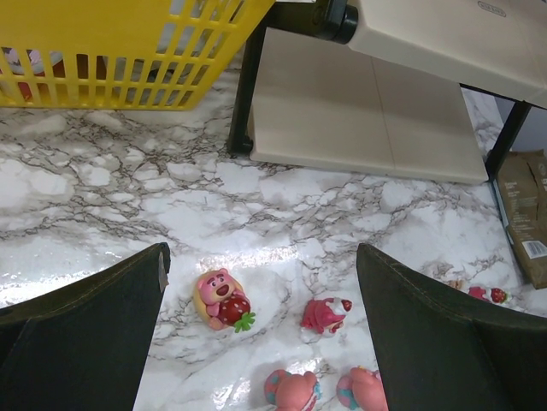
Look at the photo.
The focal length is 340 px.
The pink round toy at [289, 391] lies roughly 25 cm from the fingertips.
To line the gripper up with the pink-and-white plastic toy at [323, 314], it needs to move 6 cm right.
Ignoring sideways offset, the strawberry at [234, 314] is ahead of the fingertips along the tool axis by 5 cm.
Taken left-right from the claw, the strawberry at [234, 314] is located 3 cm left.
